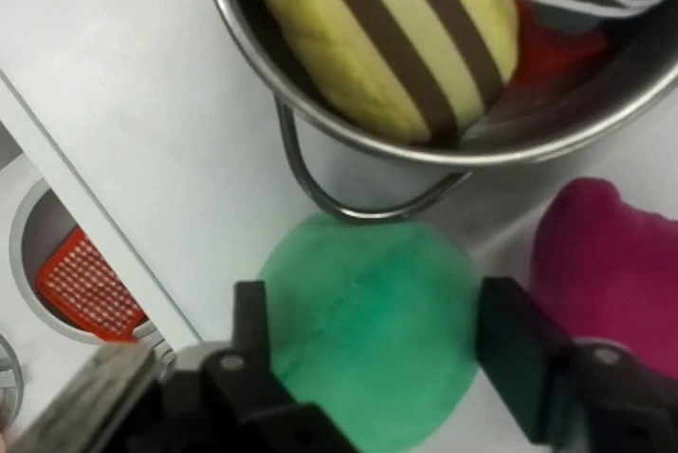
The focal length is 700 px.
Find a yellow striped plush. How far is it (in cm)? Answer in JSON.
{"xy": [381, 33], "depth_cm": 15.8}
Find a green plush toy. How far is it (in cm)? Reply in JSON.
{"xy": [370, 364], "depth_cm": 15.7}
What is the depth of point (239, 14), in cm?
16.0
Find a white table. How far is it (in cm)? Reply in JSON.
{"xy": [105, 80], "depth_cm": 21.5}
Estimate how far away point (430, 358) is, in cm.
15.8
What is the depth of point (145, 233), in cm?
22.2
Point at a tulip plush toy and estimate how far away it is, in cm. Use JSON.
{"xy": [636, 283], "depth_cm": 17.2}
